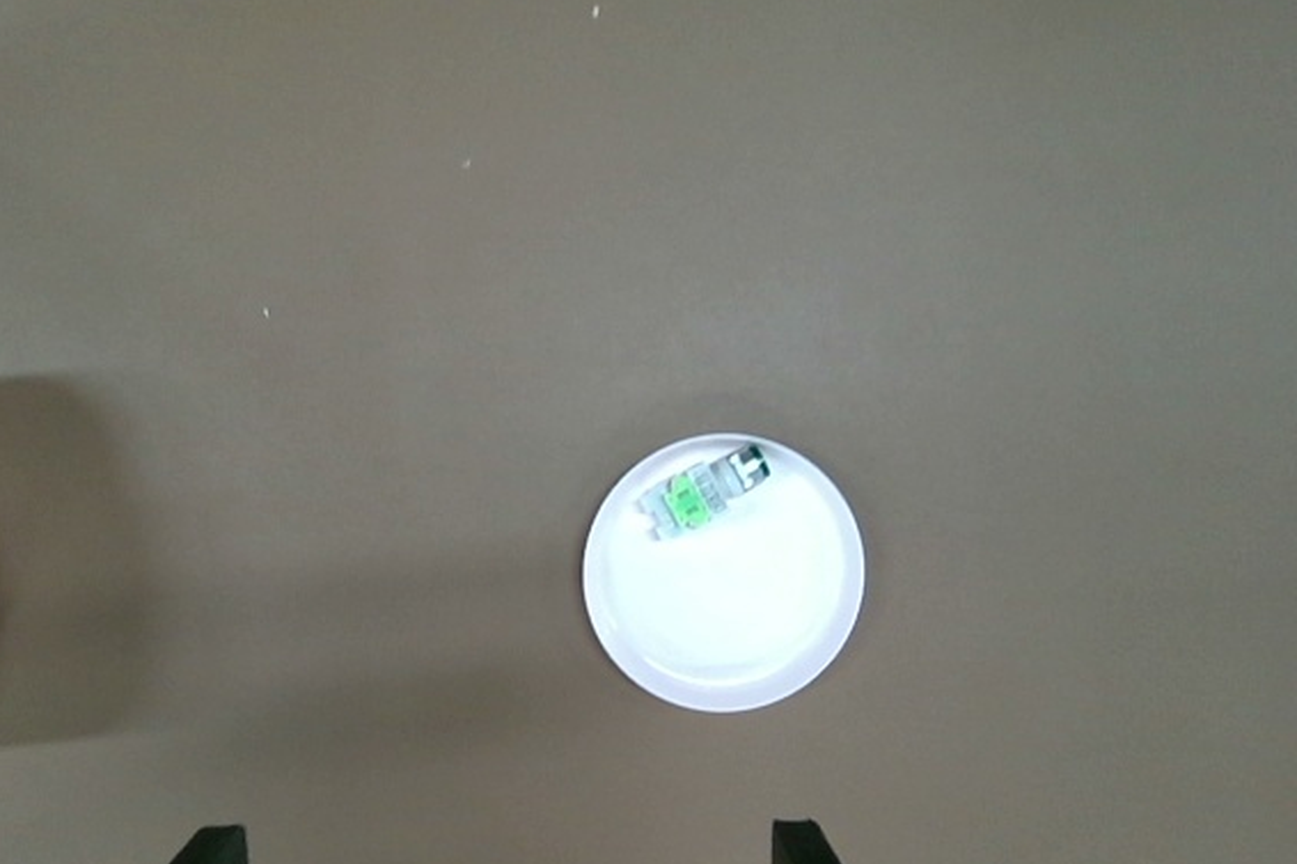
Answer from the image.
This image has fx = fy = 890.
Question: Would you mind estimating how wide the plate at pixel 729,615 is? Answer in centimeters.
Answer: 18.3 cm

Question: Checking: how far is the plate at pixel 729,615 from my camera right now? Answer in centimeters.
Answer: 60.0 cm

